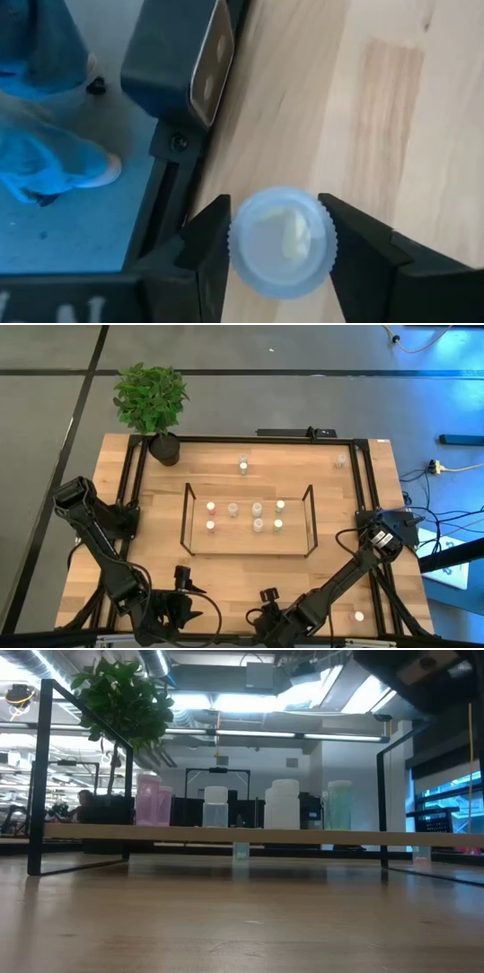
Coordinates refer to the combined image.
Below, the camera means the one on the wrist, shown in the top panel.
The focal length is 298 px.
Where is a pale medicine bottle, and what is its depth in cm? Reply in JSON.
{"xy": [281, 241], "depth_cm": 8.2}
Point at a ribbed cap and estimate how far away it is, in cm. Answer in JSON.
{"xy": [236, 240], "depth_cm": 8.4}
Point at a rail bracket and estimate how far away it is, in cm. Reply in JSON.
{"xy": [204, 54], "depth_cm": 10.4}
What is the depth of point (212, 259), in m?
0.068
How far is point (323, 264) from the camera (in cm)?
8.2
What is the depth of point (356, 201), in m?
0.150
